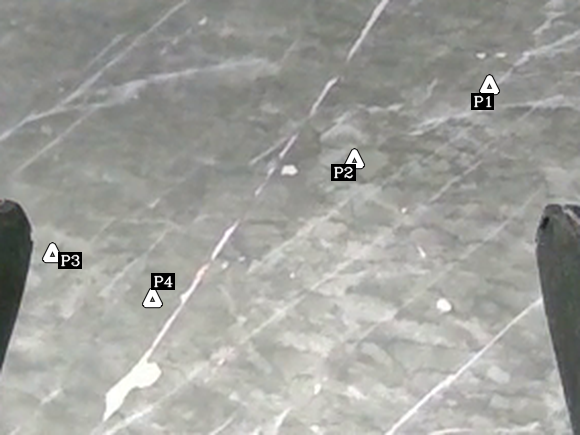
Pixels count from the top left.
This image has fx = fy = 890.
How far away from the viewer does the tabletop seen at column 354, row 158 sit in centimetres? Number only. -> 46.5
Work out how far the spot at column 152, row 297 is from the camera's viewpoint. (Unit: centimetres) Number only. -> 45.6
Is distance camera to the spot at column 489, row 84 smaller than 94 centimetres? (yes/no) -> yes
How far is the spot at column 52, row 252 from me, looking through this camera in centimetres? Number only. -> 48.7
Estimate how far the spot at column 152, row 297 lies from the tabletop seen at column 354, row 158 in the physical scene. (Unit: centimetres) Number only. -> 12.5
